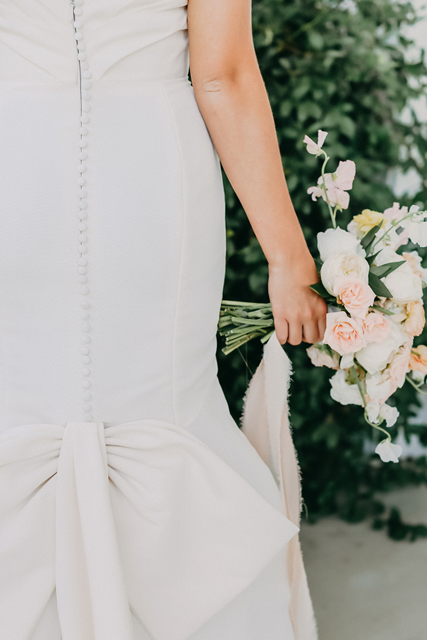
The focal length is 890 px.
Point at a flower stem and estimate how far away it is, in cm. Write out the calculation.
Pixel: (325, 193)
Endpoints: (321, 149), (334, 228)
Size in pixels = √((334 − 321)² + (228 − 149)²) = 80 px
True size ≈ 9.3 cm
Distance from the camera = focal length × true size / size in pixels = 890 × 9.3 / 80 = 103.5 cm
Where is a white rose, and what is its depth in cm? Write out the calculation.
Pixel: (381, 351)
Endpoints: (364, 367), (402, 331)
Size in pixels = √((402 − 364)² + (367 − 331)²) = 52 px
True size ≈ 5.6 cm
Distance from the camera = focal length × true size / size in pixels = 890 × 5.6 / 52 = 95.8 cm
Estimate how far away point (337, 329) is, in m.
0.909
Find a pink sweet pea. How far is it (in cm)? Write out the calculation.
Pixel: (336, 185)
Endpoints: (314, 199), (354, 164)
Size in pixels = √((354 − 314)² + (199 − 164)²) = 53 px
True size ≈ 6.0 cm
Distance from the camera = focal length × true size / size in pixels = 890 × 6.0 / 53 = 100.8 cm
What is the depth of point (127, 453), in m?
0.826
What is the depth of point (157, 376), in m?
0.838
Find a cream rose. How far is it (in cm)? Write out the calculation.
Pixel: (343, 269)
Endpoints: (320, 276), (366, 262)
Size in pixels = √((366 − 320)² + (276 − 262)²) = 48 px
True size ≈ 5.1 cm
Distance from the camera = focal length × true size / size in pixels = 890 × 5.1 / 48 = 94.6 cm
